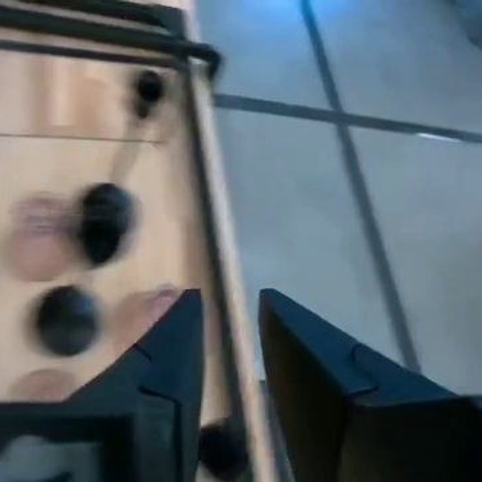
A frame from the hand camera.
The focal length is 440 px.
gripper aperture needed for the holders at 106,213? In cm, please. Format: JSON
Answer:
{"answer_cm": 6.0}
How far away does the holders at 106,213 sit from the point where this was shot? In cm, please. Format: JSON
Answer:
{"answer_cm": 45.4}
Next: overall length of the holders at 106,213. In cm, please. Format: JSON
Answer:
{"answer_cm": 9.0}
